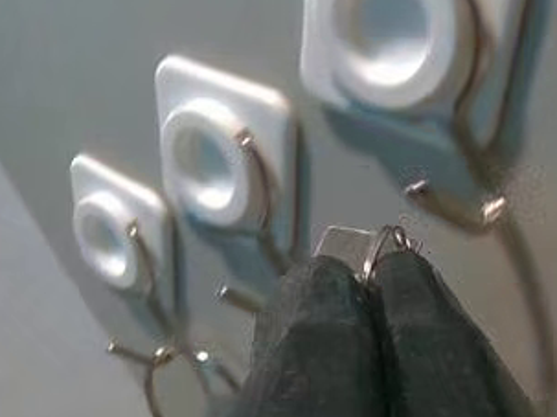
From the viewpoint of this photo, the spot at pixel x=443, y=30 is 115 millimetres away.
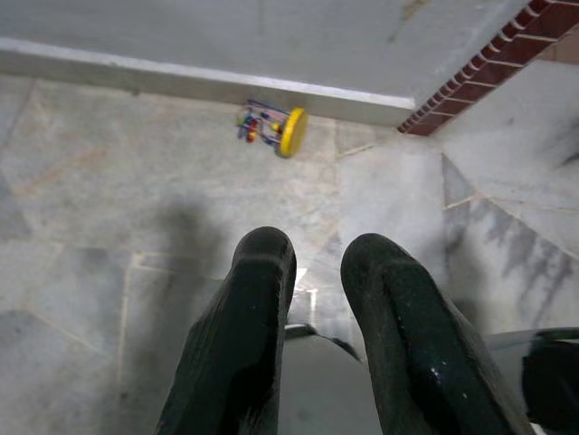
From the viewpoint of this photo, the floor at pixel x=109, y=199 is 651 millimetres away.
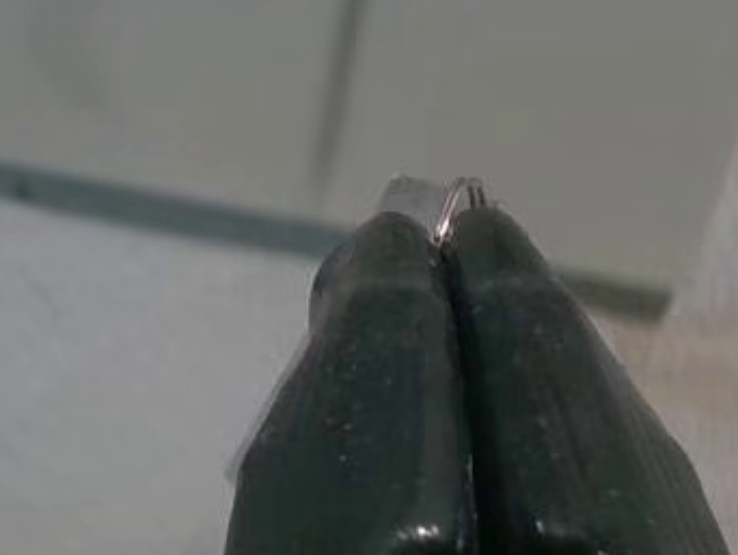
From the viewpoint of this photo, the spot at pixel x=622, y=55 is 160 millimetres away.
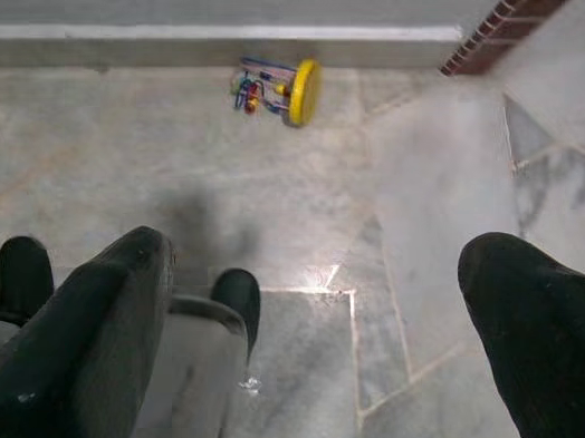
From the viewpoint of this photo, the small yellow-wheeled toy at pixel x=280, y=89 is 653 millimetres away.
